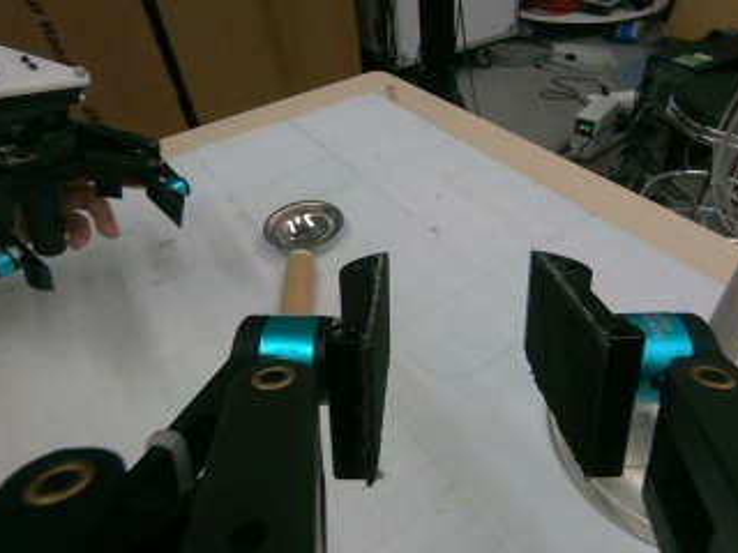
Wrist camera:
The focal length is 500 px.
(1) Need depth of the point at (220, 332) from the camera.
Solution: ~0.396 m
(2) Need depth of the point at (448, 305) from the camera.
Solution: ~0.387 m
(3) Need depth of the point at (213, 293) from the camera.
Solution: ~0.431 m
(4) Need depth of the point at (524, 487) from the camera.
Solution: ~0.273 m
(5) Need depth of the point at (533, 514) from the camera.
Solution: ~0.261 m
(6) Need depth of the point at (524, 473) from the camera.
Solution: ~0.279 m
